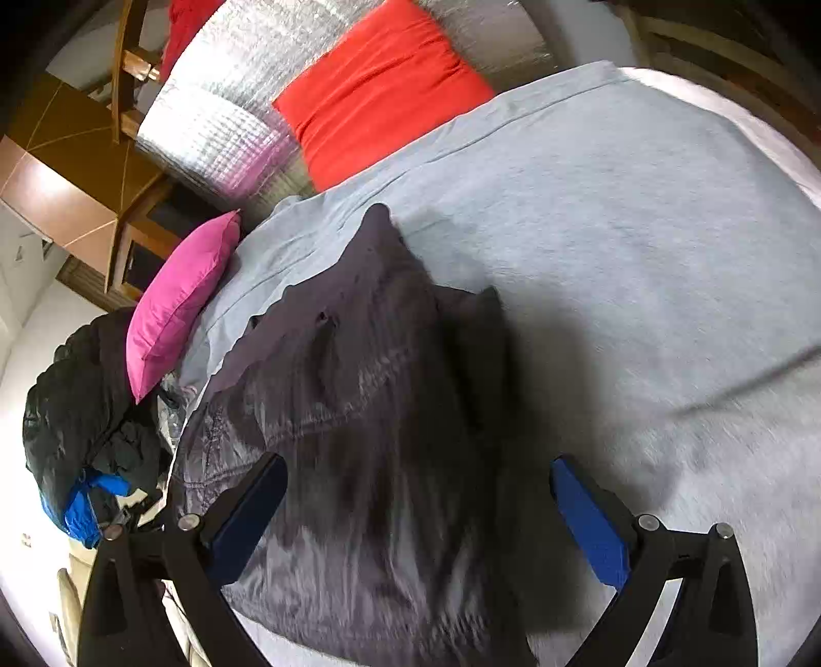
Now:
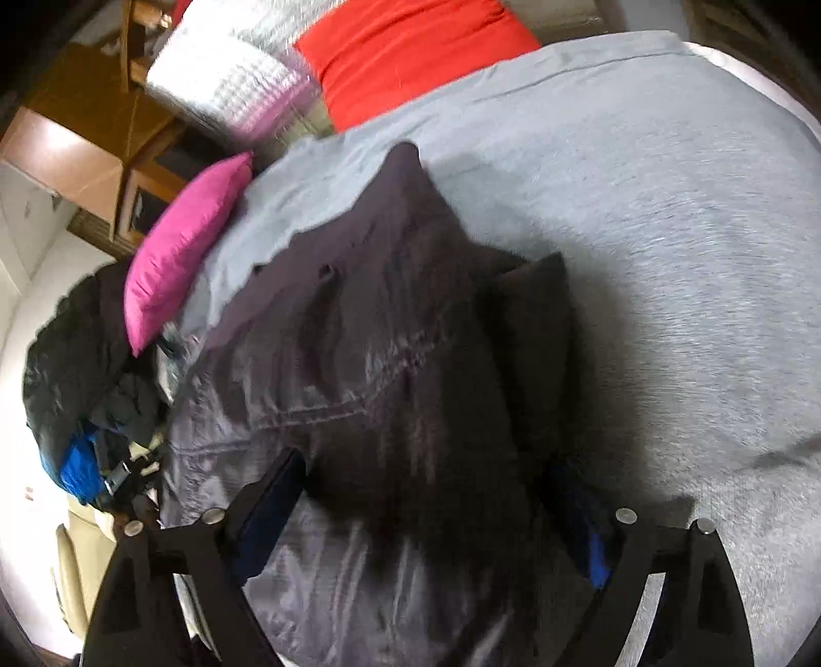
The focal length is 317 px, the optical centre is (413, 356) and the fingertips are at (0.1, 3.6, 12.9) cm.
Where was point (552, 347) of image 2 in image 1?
[496, 355]
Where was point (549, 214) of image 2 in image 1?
[492, 256]
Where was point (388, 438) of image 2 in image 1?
[378, 434]
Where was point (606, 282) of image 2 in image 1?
[535, 302]
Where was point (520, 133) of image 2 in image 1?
[472, 185]
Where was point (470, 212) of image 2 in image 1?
[432, 260]
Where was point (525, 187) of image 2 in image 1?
[475, 235]
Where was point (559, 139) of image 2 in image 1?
[504, 188]
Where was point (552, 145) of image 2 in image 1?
[498, 194]
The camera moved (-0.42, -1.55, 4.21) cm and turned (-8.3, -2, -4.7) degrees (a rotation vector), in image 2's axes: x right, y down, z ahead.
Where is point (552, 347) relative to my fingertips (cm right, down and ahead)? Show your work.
Same point in image 1: (496, 355)
Lens distortion: too large to triangulate
Estimated depth: about 11.2 cm
Right of the camera: about 5.3 cm
Down from the camera: about -0.3 cm
Offset = (right, down, depth) - fingertips = (5.3, -0.3, 11.2) - (0.1, 3.6, 12.9) = (5.2, -3.9, -1.7) cm
Would the fingertips close on that exact spot? no
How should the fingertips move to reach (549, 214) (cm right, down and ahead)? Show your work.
Same point in image 1: (492, 256)
Lens distortion: too large to triangulate
Estimated depth: about 14.0 cm
Right of the camera: about 7.0 cm
Down from the camera: about -7.3 cm
Offset = (right, down, depth) - fingertips = (7.0, -7.3, 14.0) - (0.1, 3.6, 12.9) = (6.9, -10.9, 1.1) cm
Would the fingertips close on that exact spot? no
